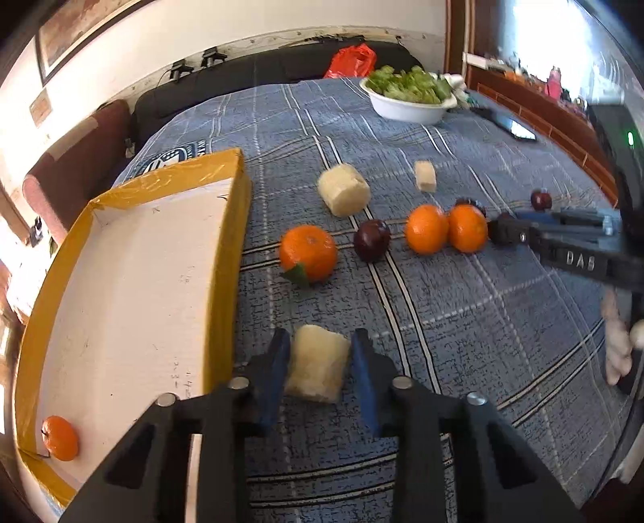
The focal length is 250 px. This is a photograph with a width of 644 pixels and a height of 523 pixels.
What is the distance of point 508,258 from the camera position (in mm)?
162

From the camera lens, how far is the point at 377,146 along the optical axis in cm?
24.4

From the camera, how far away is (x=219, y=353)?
0.104m

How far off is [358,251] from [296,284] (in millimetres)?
47

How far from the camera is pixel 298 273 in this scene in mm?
143

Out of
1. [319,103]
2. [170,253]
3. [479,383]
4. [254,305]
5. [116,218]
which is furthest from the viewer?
[319,103]

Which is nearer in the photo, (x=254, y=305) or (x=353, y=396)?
(x=353, y=396)

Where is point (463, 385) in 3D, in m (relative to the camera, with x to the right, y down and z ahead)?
(0.081, 0.065, 0.113)

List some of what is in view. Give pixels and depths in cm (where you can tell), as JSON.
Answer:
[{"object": "yellow-edged tray", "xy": [226, 258], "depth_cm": 13.3}, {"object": "dark plum", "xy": [371, 246], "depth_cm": 15.8}, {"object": "single small orange", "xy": [60, 437]}, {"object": "pale peeled chunk", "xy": [317, 368], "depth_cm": 10.1}]

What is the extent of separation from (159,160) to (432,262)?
41.8 centimetres

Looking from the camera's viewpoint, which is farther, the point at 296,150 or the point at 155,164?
the point at 155,164

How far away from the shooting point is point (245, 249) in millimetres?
185

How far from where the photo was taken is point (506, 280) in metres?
0.150

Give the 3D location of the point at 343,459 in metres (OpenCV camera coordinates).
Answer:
(0.011, 0.095, 0.097)

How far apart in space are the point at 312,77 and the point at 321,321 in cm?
146.4

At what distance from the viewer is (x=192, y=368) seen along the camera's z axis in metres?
0.128

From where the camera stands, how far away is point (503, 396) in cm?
10.2

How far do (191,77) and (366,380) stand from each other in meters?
1.656
